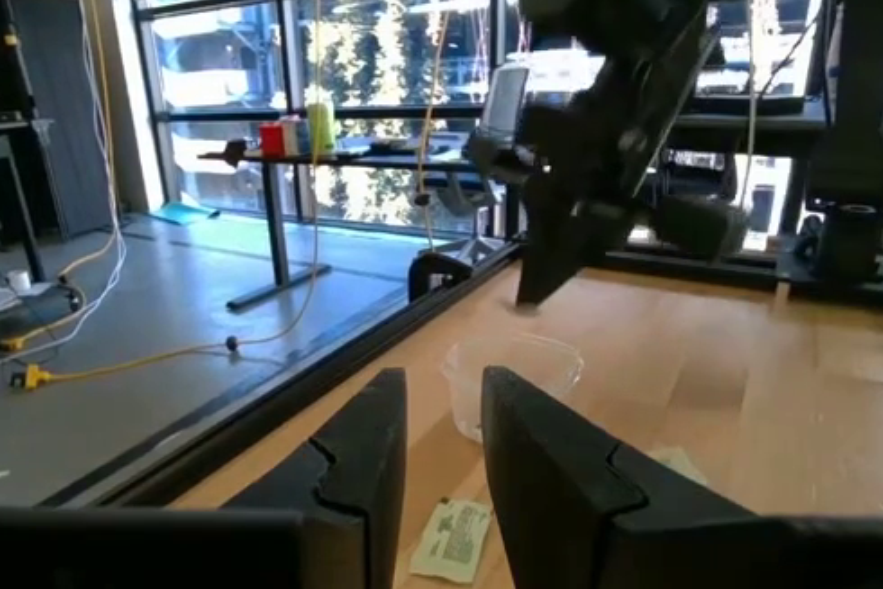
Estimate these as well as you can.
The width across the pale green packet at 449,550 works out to 3.3 cm.
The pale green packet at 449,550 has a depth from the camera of 31.6 cm.
